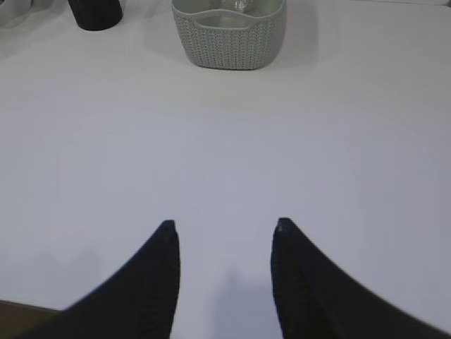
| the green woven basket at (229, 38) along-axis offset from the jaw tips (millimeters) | 384 |
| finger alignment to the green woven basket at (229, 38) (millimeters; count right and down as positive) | (15, -24) |
